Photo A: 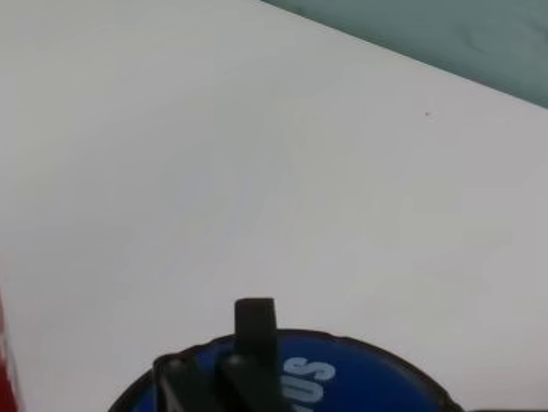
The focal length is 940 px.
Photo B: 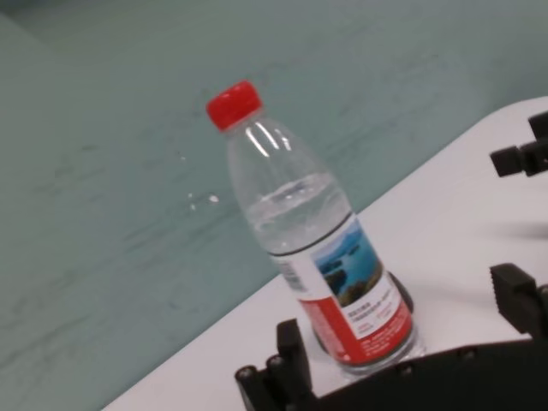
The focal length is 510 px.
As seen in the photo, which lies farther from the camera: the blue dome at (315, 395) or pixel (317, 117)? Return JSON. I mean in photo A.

{"answer": "pixel (317, 117)"}

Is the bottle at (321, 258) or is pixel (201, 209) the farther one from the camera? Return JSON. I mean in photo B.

{"answer": "pixel (201, 209)"}

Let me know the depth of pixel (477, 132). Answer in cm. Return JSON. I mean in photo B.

{"answer_cm": 74.3}

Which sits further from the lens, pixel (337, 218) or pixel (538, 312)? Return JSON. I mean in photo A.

{"answer": "pixel (337, 218)"}

